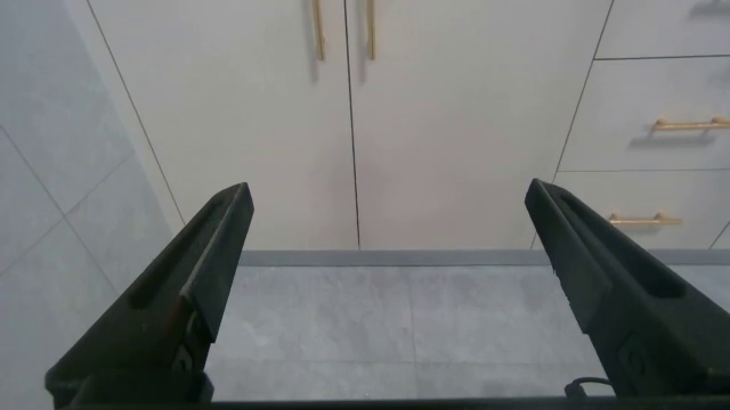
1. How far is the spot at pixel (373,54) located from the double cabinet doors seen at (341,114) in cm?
12.8cm
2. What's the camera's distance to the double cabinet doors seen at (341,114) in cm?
69.8cm
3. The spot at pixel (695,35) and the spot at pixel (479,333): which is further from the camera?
the spot at pixel (479,333)
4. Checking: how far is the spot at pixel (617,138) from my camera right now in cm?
72.7cm
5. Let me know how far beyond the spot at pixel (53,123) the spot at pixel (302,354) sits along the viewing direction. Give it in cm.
27.9cm
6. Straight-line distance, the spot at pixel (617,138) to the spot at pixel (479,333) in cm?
51.0cm
